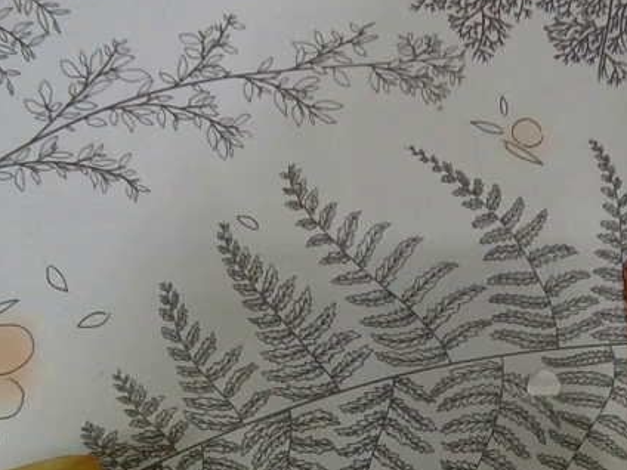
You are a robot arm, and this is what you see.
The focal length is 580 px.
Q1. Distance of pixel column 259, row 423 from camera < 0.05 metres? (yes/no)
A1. no

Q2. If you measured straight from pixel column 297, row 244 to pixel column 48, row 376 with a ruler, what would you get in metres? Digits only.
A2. 0.060

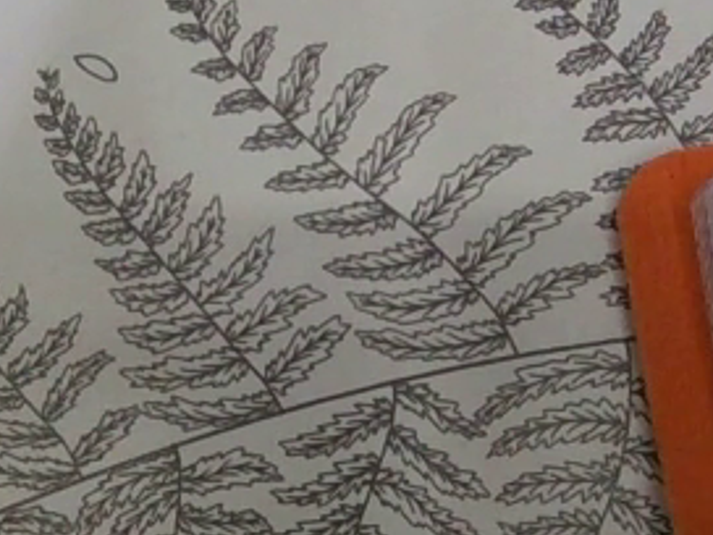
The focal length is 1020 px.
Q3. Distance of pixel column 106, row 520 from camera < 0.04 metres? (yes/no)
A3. no

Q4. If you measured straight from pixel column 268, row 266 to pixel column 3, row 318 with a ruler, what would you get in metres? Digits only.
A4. 0.028

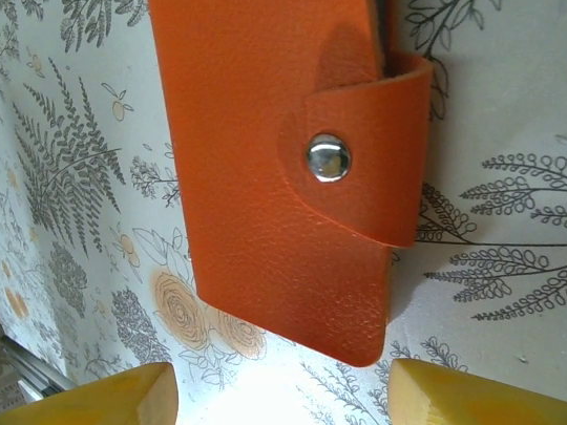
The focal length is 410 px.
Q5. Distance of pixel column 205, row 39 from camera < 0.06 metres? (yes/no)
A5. no

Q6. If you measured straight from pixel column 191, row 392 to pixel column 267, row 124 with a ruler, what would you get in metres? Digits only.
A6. 0.168

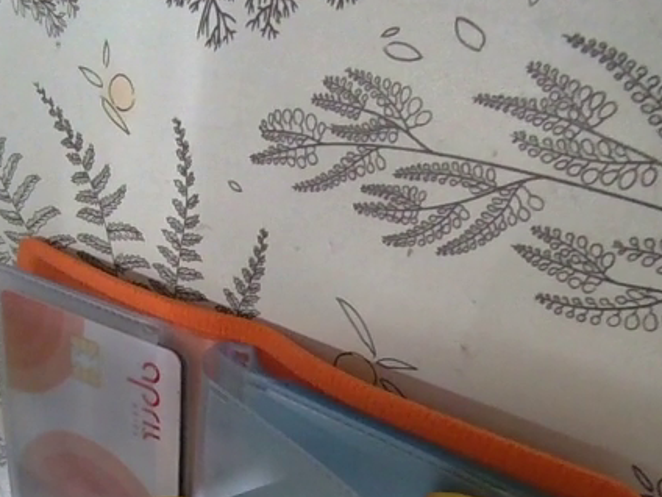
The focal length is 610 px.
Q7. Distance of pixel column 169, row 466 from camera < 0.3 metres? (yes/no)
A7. yes

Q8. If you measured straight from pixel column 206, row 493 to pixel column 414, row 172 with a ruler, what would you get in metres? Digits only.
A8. 0.076

